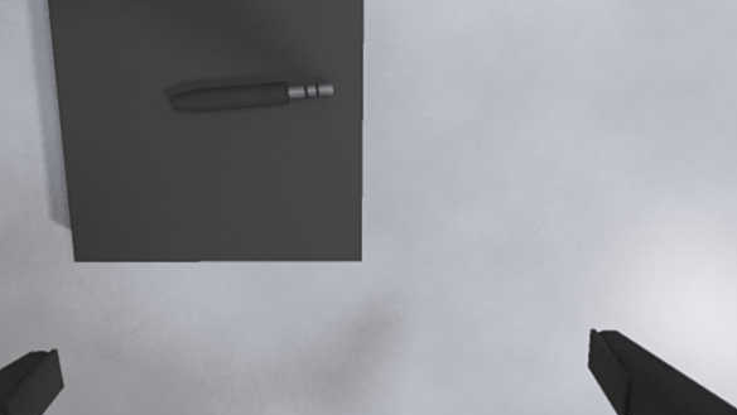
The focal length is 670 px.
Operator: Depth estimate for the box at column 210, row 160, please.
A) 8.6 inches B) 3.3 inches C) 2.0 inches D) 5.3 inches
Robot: A
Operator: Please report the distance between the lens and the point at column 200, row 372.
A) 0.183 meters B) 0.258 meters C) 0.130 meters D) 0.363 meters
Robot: B
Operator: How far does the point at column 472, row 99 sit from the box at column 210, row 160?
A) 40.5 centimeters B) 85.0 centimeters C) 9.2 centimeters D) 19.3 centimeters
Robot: C
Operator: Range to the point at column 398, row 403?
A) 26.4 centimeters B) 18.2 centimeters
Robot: A
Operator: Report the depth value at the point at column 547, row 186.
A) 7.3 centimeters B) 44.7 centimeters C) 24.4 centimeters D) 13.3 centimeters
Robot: C
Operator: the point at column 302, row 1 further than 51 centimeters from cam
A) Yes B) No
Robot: B
